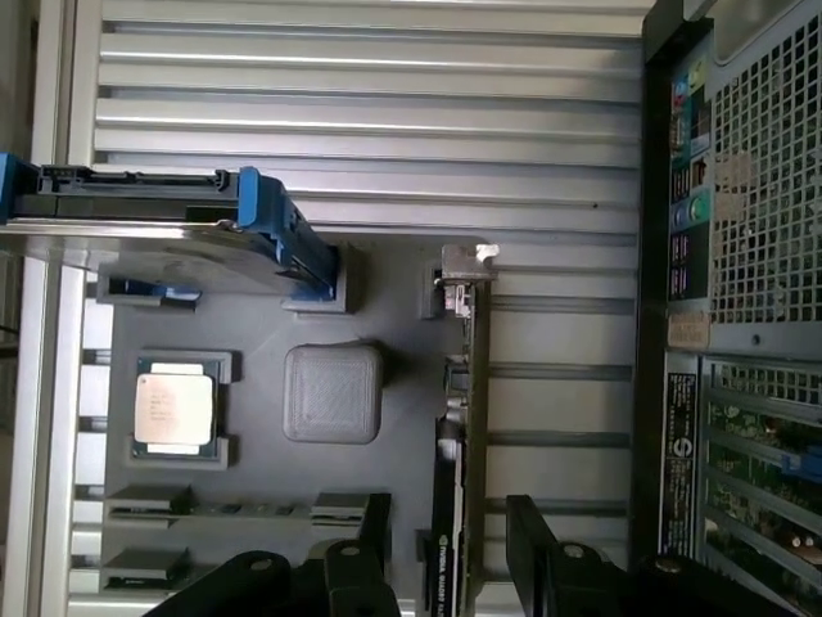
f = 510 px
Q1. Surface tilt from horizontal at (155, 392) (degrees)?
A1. 2

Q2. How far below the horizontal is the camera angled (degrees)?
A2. 87

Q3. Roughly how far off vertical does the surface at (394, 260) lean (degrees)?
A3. 89

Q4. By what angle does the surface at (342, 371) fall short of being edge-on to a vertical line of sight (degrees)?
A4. 87

